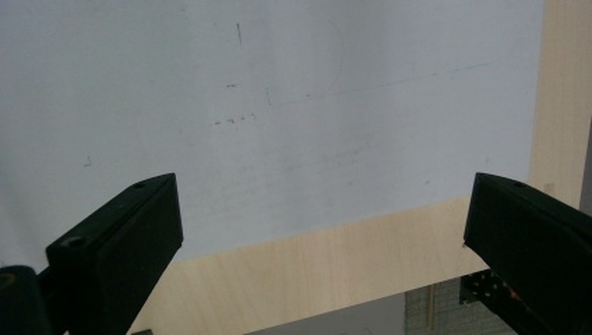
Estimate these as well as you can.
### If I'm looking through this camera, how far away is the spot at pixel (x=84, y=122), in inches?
9.0in

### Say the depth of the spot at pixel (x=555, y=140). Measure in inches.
12.1in

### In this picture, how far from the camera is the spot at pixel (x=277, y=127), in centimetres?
25.6cm

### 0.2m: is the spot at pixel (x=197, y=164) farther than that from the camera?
yes

